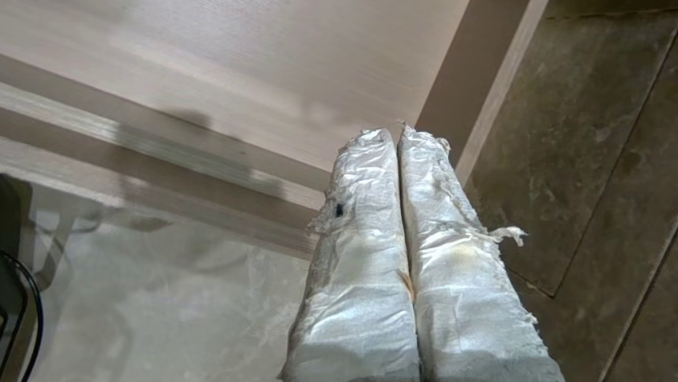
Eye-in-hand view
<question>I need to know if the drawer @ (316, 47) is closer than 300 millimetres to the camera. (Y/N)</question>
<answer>N</answer>
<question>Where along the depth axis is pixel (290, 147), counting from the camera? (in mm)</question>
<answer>Close to 505 millimetres.</answer>
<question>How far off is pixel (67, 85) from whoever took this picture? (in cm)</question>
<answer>About 42.8 centimetres from the camera.</answer>
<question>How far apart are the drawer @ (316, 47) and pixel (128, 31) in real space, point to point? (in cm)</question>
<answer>That's roughly 16.5 centimetres.</answer>
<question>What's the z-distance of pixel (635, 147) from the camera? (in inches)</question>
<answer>Maybe 16.8 inches.</answer>
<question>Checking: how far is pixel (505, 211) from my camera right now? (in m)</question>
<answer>0.551 metres.</answer>
